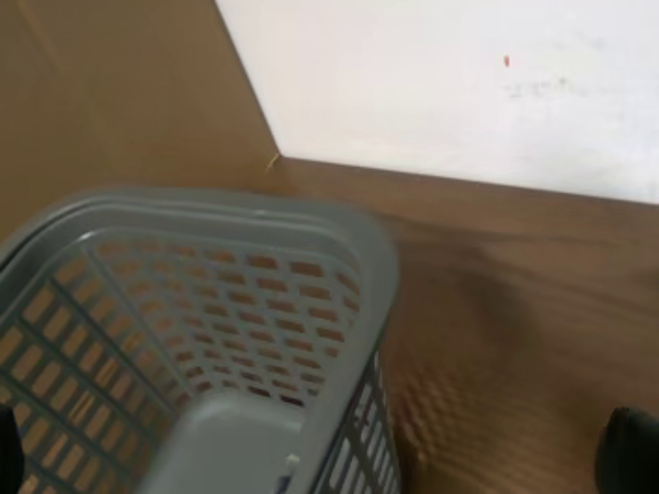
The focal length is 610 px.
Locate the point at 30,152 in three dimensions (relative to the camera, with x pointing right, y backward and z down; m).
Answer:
(-0.281, -0.555, -0.089)

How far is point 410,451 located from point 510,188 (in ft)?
1.11

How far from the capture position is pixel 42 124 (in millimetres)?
560

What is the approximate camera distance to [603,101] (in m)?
0.59

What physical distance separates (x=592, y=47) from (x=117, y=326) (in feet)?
1.61

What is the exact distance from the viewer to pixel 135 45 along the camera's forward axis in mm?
633

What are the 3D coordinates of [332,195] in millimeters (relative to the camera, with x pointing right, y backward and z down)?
(3, -802, -68)

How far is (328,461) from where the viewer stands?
0.887 ft

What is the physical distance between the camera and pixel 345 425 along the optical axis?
278 mm

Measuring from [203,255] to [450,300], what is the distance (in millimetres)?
305

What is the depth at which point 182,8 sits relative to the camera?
26.68 inches

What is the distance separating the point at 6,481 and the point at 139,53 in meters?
0.62

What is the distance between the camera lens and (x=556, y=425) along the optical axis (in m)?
0.52

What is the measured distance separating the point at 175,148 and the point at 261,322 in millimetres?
311

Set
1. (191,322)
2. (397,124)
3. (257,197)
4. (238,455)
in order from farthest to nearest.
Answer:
(397,124), (238,455), (191,322), (257,197)

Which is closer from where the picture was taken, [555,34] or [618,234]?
[555,34]

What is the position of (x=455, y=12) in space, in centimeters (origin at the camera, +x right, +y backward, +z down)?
(12.3, -59.0, -23.0)

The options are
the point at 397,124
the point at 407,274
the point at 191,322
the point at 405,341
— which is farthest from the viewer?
the point at 397,124

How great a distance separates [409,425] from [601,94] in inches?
14.24

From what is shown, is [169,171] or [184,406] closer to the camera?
[184,406]

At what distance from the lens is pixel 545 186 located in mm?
702

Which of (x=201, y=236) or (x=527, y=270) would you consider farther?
(x=527, y=270)

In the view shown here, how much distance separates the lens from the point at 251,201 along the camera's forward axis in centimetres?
38.8
